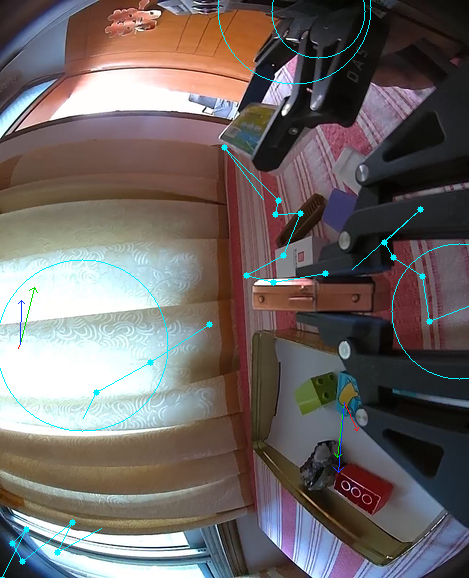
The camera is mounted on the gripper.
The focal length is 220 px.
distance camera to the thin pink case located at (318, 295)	10.0 centimetres
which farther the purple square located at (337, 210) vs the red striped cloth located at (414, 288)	the purple square
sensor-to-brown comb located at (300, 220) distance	25.3 centimetres
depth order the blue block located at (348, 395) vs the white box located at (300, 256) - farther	the white box
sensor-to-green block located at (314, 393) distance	19.5 centimetres
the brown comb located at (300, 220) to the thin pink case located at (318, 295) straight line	18.1 centimetres
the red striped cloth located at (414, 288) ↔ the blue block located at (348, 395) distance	10.1 centimetres
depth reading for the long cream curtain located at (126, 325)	37.1 centimetres
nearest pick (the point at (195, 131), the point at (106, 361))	the point at (106, 361)
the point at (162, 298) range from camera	45.0 centimetres
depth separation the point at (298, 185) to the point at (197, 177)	25.5 centimetres
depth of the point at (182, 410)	37.8 centimetres
